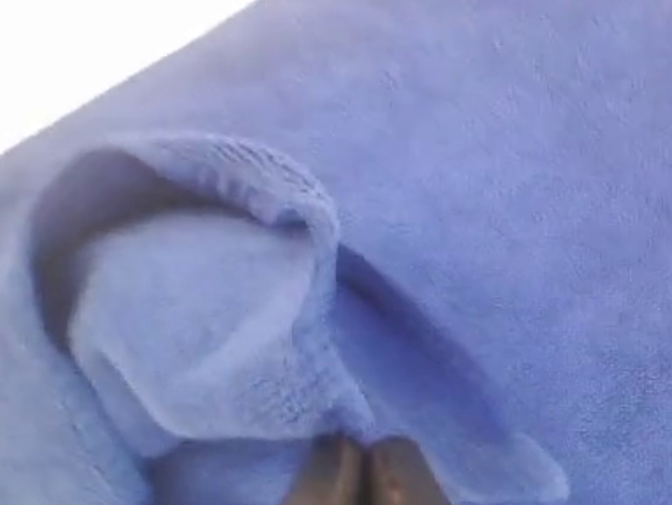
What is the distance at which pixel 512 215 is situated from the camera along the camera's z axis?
227mm

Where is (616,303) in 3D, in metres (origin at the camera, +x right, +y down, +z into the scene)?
(0.072, 0.013, 0.220)

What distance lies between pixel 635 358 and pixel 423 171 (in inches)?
2.87

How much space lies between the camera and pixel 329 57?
0.24m

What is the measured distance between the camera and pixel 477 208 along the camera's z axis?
0.751ft

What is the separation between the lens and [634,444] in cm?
21.2

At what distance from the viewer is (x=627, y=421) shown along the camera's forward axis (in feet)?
0.70

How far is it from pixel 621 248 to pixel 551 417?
4.7cm

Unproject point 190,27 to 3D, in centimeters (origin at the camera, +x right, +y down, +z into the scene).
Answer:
(-4.1, -6.4, 24.9)

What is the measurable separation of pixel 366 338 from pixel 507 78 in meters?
0.08

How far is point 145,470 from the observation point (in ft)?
0.67

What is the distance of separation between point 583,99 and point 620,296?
0.05 meters

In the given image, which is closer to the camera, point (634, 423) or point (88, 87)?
point (634, 423)

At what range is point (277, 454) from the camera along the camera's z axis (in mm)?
206

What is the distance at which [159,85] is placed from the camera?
0.810 feet

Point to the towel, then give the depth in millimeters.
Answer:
(644,224), 223 millimeters

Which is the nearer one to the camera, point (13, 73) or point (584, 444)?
point (584, 444)
